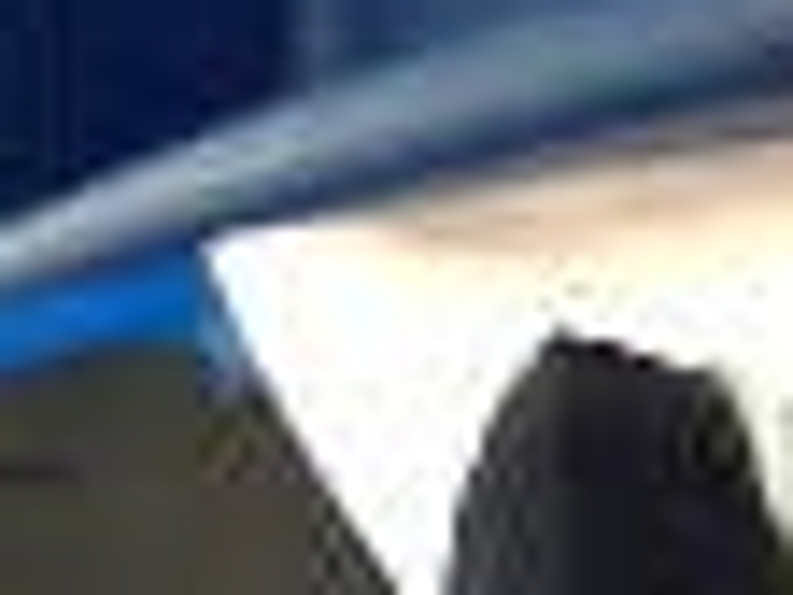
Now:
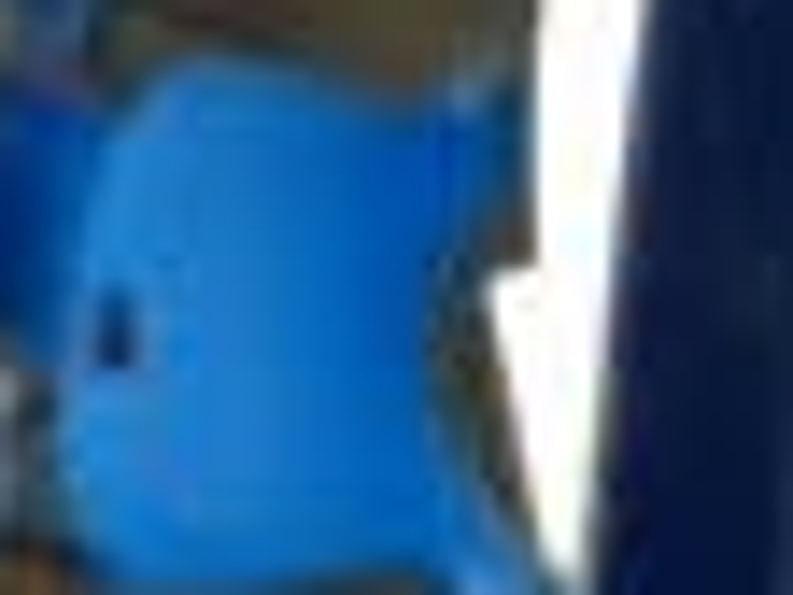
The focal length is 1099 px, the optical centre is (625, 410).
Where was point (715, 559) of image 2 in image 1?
[214, 58]
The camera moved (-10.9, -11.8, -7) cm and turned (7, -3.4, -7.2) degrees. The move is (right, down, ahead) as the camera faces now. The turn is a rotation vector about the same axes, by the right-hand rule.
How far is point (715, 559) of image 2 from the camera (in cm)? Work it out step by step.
In image 1: (214, 58)
Lens distortion: too large to triangulate
Depth by eye ~ 35.3 cm
